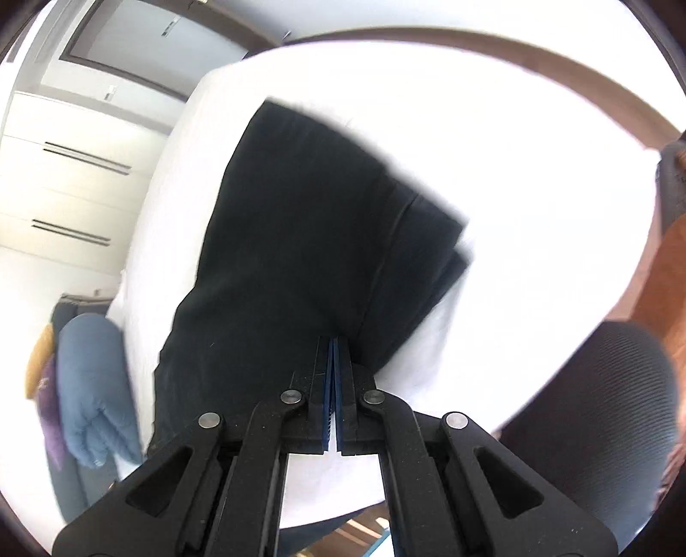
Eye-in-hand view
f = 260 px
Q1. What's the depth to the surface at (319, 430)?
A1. 6.8 centimetres.

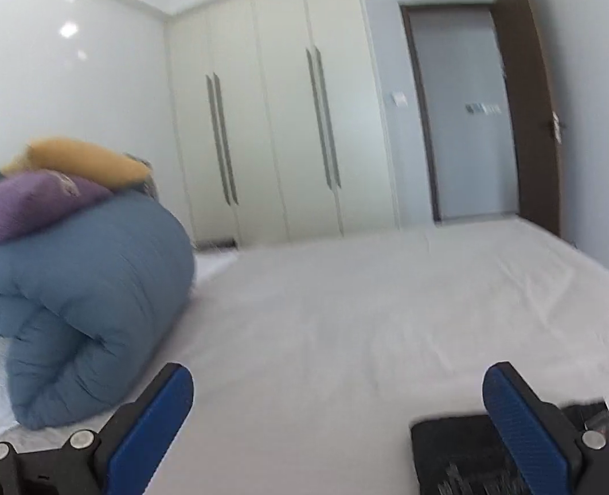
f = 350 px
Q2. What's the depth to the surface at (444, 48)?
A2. 292.3 centimetres.

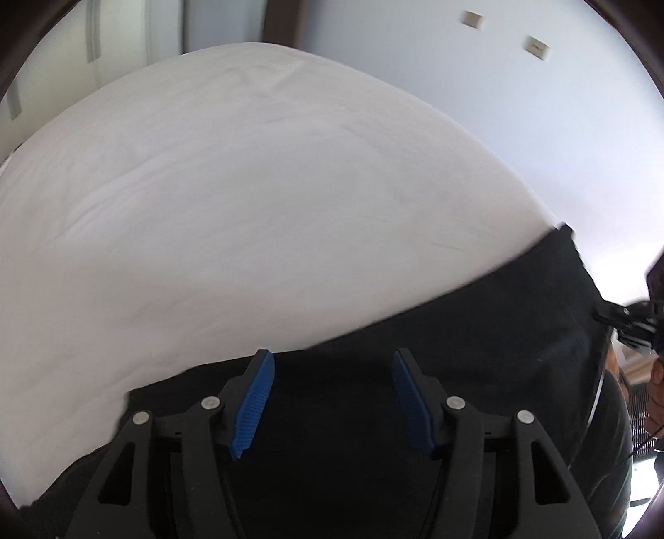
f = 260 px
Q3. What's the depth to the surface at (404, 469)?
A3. 11.3 centimetres.

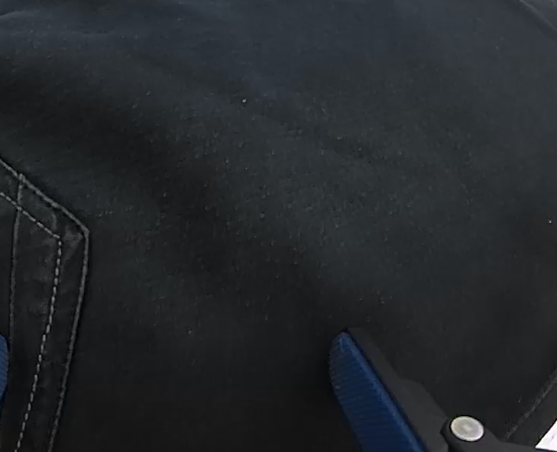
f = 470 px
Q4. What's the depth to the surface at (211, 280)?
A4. 13.7 centimetres.

